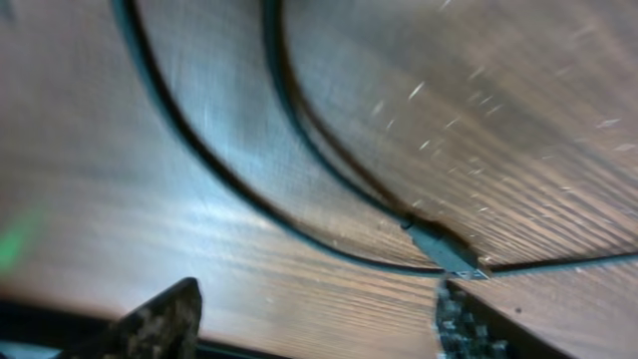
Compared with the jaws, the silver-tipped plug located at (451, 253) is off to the right.
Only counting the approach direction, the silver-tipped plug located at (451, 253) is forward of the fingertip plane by four centimetres.
